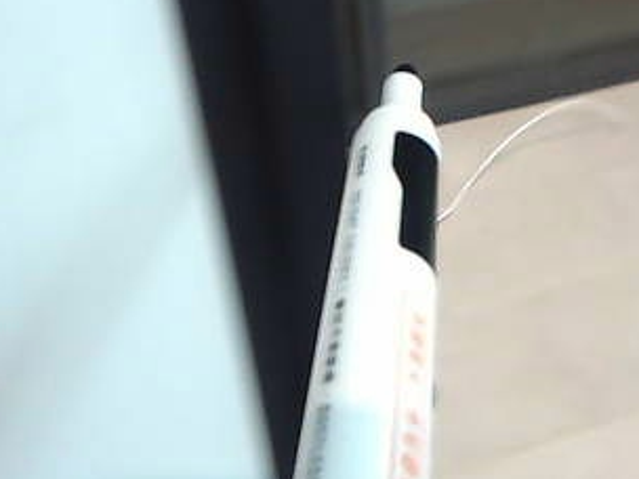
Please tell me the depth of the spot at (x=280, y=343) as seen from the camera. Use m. 0.279
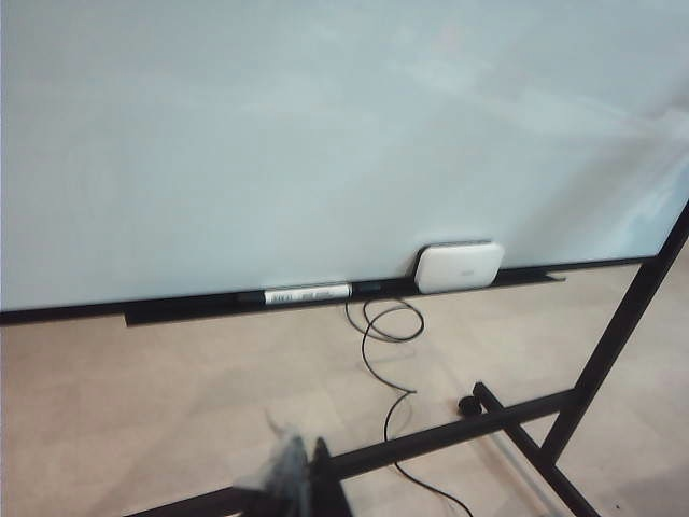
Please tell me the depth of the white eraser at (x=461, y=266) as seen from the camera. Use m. 0.633
